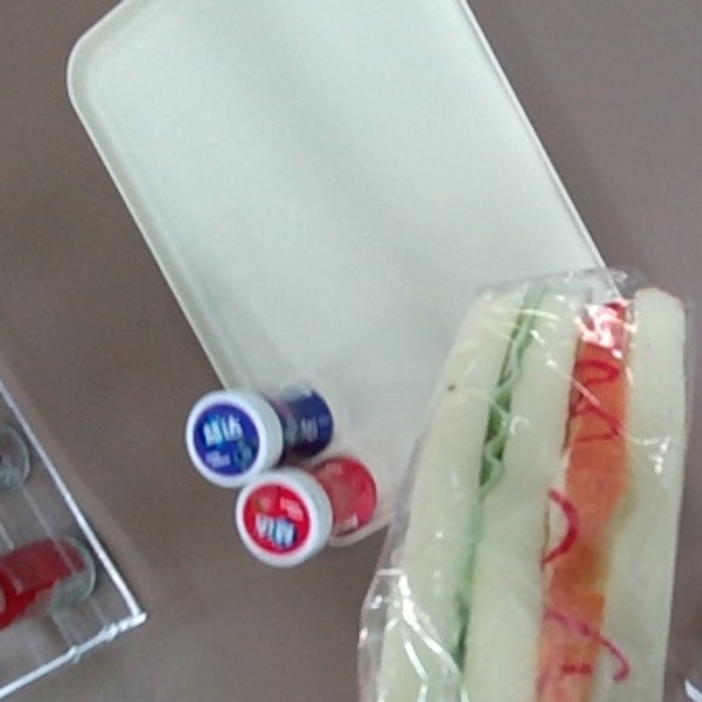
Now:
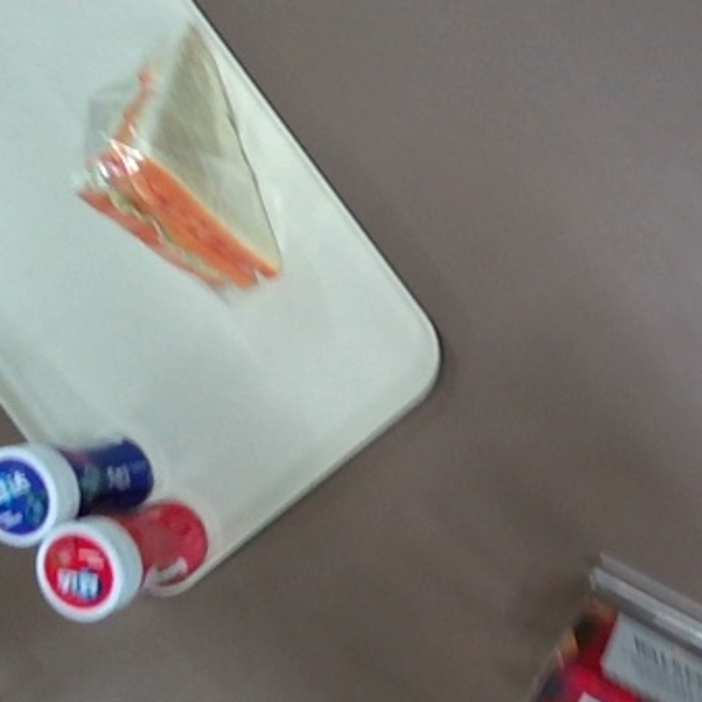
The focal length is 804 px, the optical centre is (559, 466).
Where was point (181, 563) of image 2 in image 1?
[354, 518]
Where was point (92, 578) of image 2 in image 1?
[288, 527]
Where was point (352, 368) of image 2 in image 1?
hidden
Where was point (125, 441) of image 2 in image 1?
[313, 394]
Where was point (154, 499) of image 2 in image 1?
[332, 452]
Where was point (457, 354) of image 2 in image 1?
hidden
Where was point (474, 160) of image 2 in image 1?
out of view
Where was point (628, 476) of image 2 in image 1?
out of view
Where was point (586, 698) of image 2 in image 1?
out of view
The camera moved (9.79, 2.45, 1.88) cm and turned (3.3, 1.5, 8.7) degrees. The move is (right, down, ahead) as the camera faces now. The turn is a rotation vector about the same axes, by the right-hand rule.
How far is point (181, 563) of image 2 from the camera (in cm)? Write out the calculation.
In image 1: (354, 518)
Lens distortion: small
Without the rotation = (354, 518) rotated by (-3.3, -1.5, -8.7) degrees = (344, 598)
Shift in x = 344 − 181 = 163 px
Pixels from centre = 344 − 559 = -215 px
Depth = (focal length × move right − pixels from centre × move ahead) / shift = (804 × 9.79 − (-215) × 1.88) / 163 = (7871.16 − (-404.2)) / 163 = 8275.36 / 163 = 50.8 cm
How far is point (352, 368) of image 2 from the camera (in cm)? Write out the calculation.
In image 1: hidden, so can't triangulate
Estimated depth ≈ 48.2 cm
